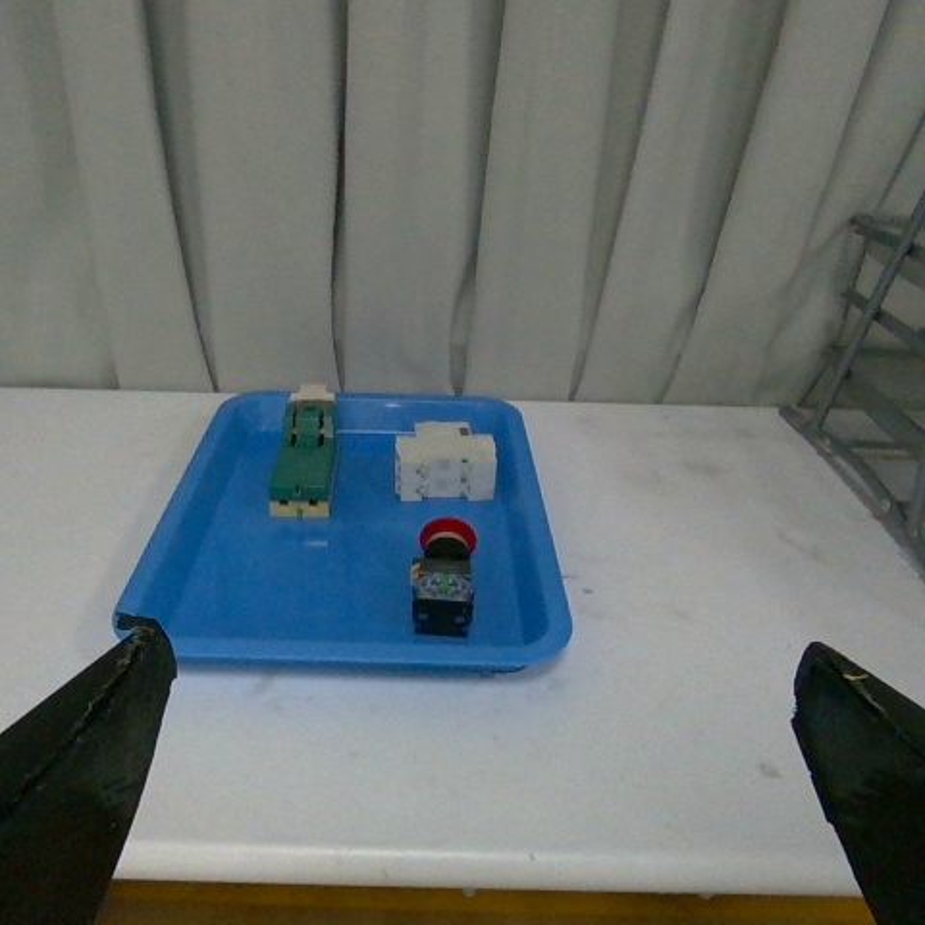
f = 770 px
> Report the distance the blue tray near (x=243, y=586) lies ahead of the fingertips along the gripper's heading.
12.8 inches.
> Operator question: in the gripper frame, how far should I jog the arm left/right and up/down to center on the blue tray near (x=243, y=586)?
Left by 4.4 inches; down by 9.8 inches.
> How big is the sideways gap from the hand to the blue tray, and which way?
Left by 4.4 inches.
